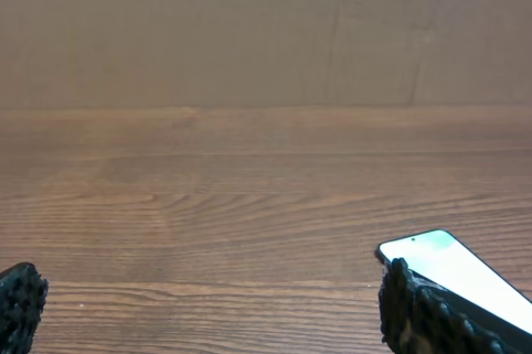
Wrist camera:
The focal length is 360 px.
<question>The gripper must shift which way to line up with the phone @ (438,256), left or right?</question>
<answer>Right.</answer>
<question>What is the forward (approach-axis) distance from the jaw tips to the phone @ (438,256) (centimetres)? Roughly is fine.</question>
<answer>Approx. 17 cm.</answer>
